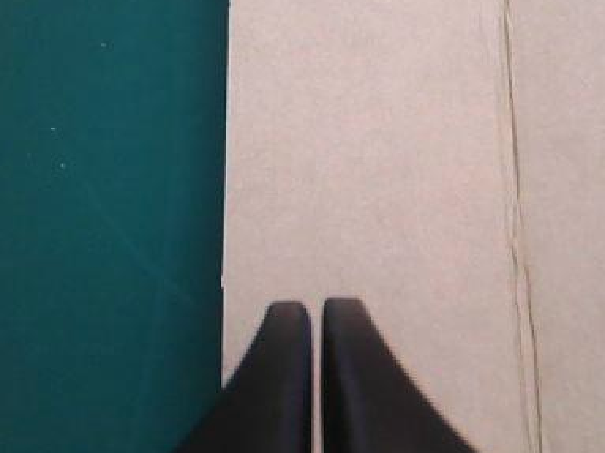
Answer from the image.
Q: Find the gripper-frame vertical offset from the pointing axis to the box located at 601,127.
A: 0.024 m down
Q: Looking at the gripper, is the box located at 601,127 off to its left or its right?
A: right
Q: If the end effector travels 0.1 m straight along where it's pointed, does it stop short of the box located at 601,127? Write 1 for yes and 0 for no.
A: 1
